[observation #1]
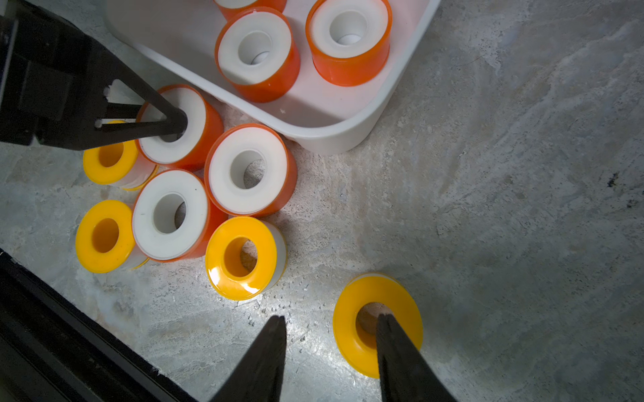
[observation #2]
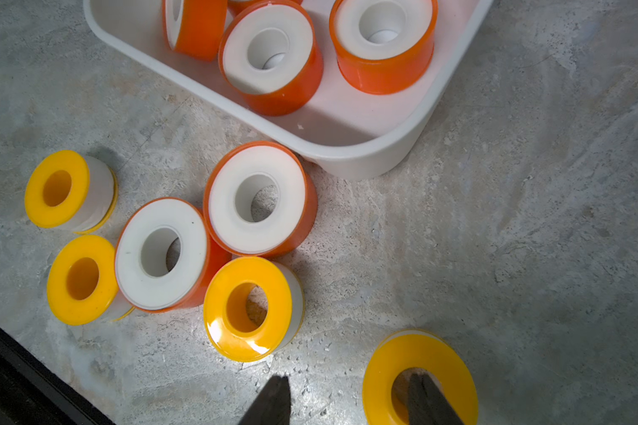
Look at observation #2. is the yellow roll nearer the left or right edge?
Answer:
left
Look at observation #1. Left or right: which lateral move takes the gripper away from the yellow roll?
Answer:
right
